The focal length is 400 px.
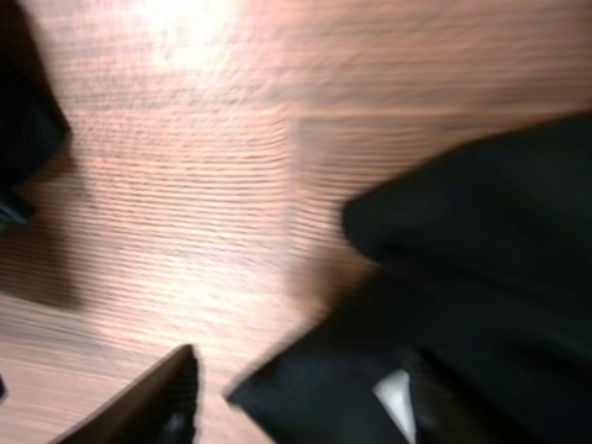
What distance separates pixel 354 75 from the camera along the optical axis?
0.097m

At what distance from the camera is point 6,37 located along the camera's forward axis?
0.397 feet

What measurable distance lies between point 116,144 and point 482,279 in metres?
0.117

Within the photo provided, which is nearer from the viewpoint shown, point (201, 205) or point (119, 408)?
point (119, 408)

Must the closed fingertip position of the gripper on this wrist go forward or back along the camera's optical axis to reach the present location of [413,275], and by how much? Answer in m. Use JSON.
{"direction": "forward", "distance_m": 0.021}

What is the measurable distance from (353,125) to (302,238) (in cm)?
3.8

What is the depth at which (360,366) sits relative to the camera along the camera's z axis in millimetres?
137

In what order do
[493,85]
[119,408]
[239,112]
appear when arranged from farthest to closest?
[239,112], [493,85], [119,408]

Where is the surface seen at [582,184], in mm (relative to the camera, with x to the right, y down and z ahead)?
(68, -9, 93)

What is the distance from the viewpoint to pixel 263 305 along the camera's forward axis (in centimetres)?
13.8

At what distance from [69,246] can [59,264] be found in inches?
0.48

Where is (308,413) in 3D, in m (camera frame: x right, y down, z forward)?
(0.005, 0.075, 0.155)

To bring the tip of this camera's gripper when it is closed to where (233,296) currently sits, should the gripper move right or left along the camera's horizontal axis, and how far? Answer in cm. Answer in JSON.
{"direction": "left", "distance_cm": 2.3}

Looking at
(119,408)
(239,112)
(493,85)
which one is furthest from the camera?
(239,112)

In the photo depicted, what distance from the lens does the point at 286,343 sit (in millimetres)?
142

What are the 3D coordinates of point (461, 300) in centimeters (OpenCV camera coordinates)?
(4.9, 2.3, 11.5)

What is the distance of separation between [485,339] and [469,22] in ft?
0.288

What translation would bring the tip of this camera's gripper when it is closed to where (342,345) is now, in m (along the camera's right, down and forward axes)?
(0.014, 0.008, 0.040)

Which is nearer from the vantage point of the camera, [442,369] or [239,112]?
[442,369]

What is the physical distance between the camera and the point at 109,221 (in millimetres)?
141

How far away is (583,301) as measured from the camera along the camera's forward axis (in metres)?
0.105

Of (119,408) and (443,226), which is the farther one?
(443,226)

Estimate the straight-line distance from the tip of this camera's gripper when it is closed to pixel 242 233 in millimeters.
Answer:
48

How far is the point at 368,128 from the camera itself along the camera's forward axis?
102 mm

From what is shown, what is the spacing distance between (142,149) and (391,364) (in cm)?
10.6

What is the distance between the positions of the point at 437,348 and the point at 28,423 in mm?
228

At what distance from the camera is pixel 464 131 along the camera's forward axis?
0.096m
